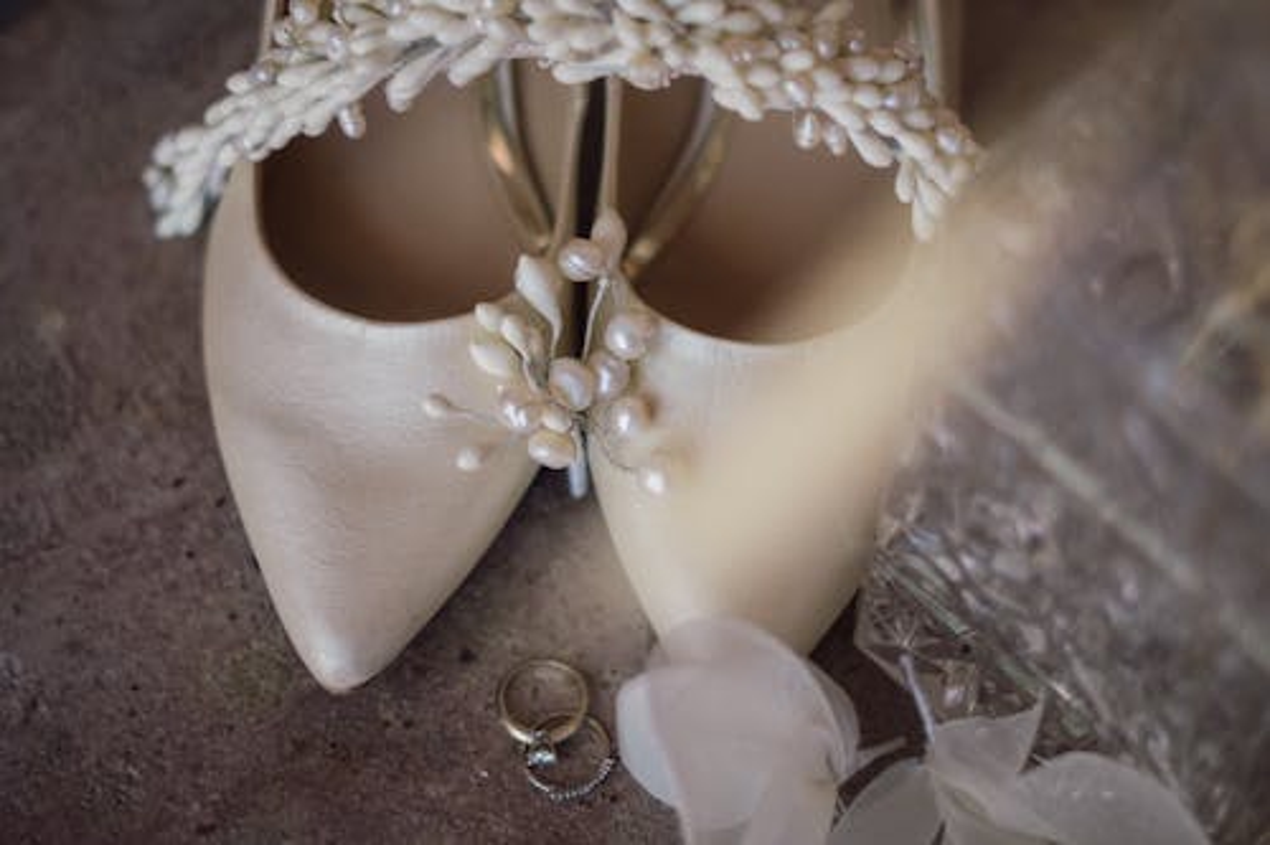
Checking: how far is the pearl flower ornament at pixel (549, 376) from my camera right now (centimetres)? No need to be exact. Reply in plain English. Answer: Close to 47 centimetres.
Checking: how far is the gold ring at pixel (575, 787) from my camera right now (centimetres)? No need to be exact. Reply in plain English. Answer: Close to 47 centimetres.
Checking: how far is pixel (64, 310) from my camera right now (centimetres)? No need to be exact. Reply in plain English. Answer: Close to 55 centimetres.
